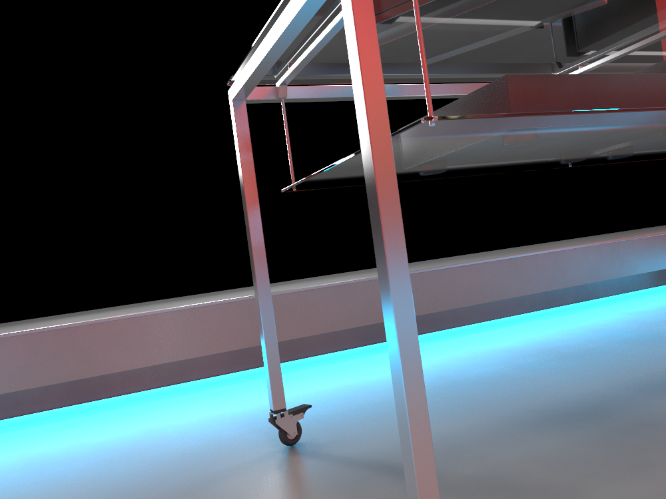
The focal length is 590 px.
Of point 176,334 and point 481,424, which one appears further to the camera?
point 176,334

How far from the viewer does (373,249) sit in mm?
2839

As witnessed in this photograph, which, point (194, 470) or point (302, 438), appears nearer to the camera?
point (194, 470)

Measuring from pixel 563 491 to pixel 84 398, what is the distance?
4.81ft

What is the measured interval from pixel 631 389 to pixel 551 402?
167 millimetres

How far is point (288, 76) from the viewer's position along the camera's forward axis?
1.05 m

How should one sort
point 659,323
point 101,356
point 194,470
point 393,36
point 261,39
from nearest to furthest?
1. point 261,39
2. point 393,36
3. point 194,470
4. point 101,356
5. point 659,323

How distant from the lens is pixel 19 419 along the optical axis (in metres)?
1.67

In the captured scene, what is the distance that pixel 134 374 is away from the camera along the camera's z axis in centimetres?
184

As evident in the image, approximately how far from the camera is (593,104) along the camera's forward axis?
3.01 feet

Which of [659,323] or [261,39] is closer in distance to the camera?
[261,39]

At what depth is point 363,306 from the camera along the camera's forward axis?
193 centimetres

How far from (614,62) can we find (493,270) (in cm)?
96

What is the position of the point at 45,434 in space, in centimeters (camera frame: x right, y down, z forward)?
(-71, 45, 146)

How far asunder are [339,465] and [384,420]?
0.24m

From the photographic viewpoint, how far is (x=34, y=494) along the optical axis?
1028mm

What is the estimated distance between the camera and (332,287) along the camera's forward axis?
1.89m

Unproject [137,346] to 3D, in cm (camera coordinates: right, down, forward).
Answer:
(-55, 27, 166)

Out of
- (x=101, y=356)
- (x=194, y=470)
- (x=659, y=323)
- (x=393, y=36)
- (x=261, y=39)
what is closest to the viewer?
(x=261, y=39)

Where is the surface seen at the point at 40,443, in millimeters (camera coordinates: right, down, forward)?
(-678, 450, 1372)

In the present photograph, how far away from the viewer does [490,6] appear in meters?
0.89

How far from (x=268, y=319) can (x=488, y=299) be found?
123cm

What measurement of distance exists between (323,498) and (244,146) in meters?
0.62
